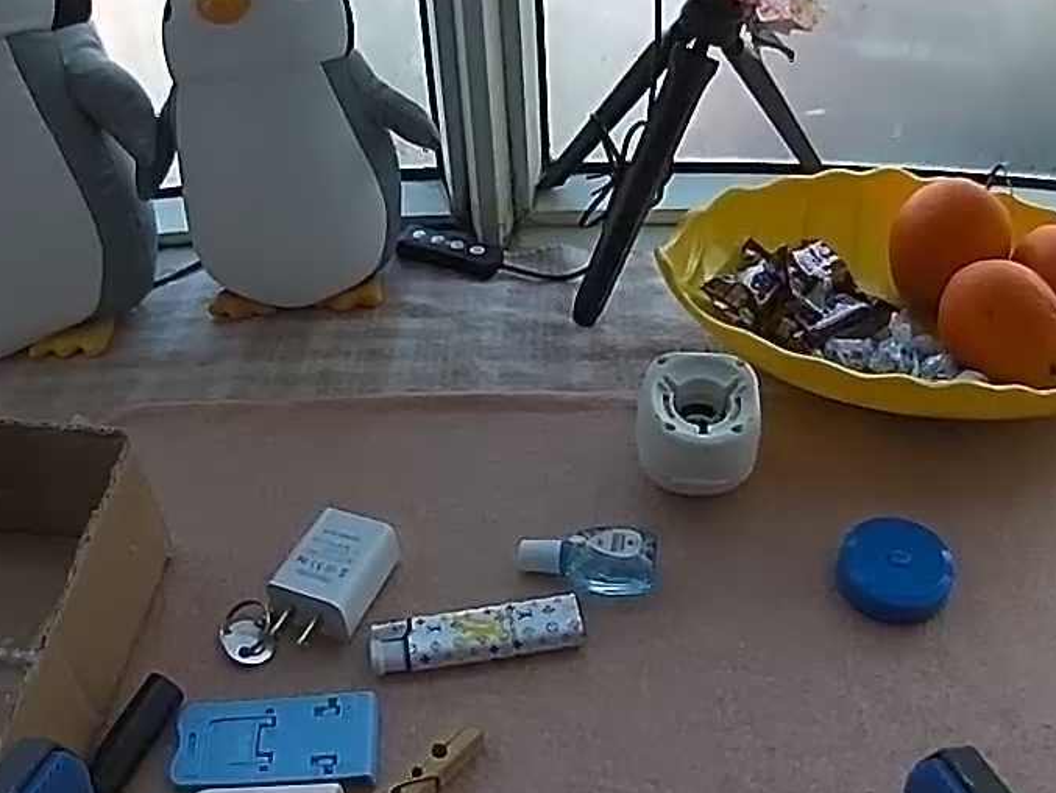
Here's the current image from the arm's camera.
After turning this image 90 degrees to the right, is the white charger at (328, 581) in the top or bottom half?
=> top
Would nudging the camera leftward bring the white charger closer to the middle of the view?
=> yes
